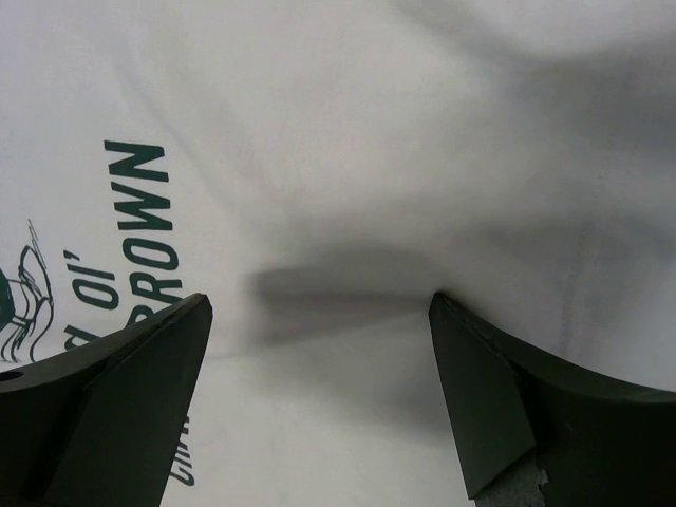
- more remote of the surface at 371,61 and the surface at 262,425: The surface at 262,425
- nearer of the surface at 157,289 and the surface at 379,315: The surface at 379,315
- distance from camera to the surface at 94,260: 20 cm
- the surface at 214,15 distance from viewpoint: 13 cm
